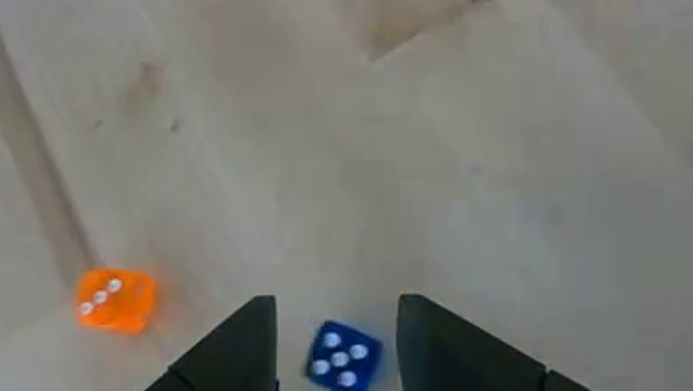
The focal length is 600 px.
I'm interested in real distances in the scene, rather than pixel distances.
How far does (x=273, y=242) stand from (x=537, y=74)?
75 millimetres

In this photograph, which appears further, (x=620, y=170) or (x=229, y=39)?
(x=229, y=39)

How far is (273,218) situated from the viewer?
14.6cm

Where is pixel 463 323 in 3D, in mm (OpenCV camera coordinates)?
(18, 20, 94)

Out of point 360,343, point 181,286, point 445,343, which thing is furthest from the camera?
point 181,286

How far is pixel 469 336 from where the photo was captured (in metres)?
0.09

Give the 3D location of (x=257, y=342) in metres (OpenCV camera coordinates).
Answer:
(-0.013, 0.021, 0.083)

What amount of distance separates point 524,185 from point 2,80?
14.7cm

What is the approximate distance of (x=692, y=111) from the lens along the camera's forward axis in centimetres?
14.2

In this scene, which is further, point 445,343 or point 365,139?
point 365,139

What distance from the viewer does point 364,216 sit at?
14.4 cm

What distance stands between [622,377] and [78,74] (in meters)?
0.16

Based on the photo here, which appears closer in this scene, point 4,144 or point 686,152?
point 686,152

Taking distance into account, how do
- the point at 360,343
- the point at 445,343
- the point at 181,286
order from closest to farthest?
the point at 445,343, the point at 360,343, the point at 181,286

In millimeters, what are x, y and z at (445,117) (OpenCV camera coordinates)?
(23, -19, 148)

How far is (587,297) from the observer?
0.437 ft

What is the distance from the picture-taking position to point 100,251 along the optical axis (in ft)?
0.49

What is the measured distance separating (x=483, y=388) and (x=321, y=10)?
117 millimetres

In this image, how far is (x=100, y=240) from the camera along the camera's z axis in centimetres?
14.9

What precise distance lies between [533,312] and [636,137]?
0.05m

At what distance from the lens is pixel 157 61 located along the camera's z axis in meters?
0.16

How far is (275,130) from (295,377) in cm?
6.1

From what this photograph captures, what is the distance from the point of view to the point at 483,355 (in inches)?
3.20
